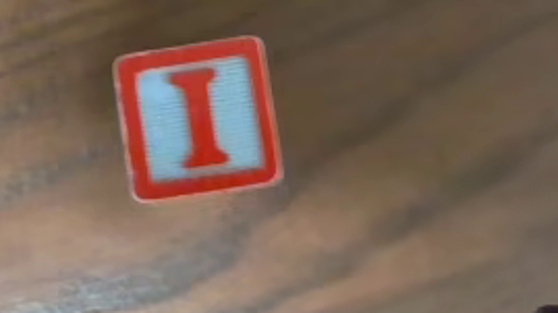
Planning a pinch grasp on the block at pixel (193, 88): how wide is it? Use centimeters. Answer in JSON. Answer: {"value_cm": 2.9}
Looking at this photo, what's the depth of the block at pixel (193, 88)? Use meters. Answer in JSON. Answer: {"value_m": 0.131}
